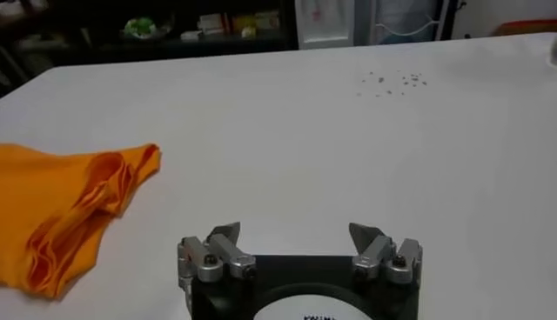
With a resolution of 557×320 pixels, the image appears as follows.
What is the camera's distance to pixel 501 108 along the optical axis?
39.3 centimetres

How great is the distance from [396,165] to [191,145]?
28.8 centimetres

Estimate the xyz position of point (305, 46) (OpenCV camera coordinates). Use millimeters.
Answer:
(129, -636, 1577)

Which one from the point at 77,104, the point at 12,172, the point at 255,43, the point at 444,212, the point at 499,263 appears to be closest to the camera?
the point at 499,263

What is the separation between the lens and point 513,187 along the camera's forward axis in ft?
0.97

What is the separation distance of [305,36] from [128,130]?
1.29m

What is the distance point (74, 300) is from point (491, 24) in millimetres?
2175

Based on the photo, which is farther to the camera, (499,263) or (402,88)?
(402,88)

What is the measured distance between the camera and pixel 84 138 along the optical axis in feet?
1.60

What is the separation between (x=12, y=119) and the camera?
582 mm

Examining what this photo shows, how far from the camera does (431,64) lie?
510mm

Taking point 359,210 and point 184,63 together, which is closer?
point 359,210

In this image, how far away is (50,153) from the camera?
18.40 inches

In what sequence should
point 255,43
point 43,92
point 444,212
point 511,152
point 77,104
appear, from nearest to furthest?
point 444,212, point 511,152, point 77,104, point 43,92, point 255,43

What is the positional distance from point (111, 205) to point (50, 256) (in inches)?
3.04

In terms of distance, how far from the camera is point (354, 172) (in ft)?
1.12

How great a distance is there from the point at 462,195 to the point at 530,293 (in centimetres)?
10.2

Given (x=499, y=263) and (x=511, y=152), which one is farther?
(x=511, y=152)

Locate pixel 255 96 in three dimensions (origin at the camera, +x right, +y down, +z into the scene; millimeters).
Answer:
(-47, -117, 513)

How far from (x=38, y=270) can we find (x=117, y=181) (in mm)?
118

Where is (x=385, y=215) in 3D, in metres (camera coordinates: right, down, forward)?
(0.107, 0.056, 0.294)

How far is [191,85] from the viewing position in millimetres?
579

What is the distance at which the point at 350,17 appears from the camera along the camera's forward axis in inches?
57.13
